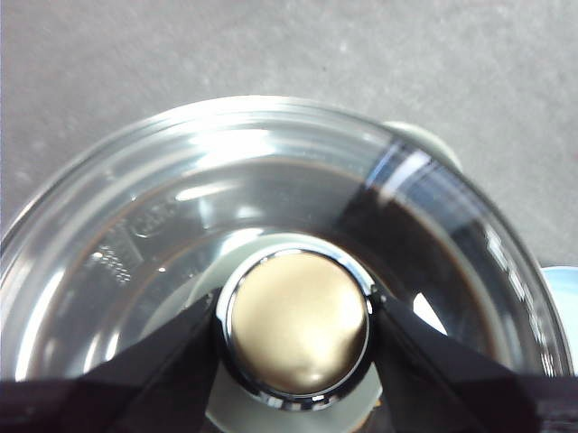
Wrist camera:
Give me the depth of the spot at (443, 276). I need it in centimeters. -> 18.3cm from the camera.
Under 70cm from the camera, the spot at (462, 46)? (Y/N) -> Y
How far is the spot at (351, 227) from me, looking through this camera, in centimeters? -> Estimated at 20.0cm.
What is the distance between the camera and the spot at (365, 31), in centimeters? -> Close to 47.1cm.
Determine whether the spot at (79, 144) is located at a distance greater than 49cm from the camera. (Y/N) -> N
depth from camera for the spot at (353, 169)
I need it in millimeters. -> The camera is 196mm from the spot at (353, 169).
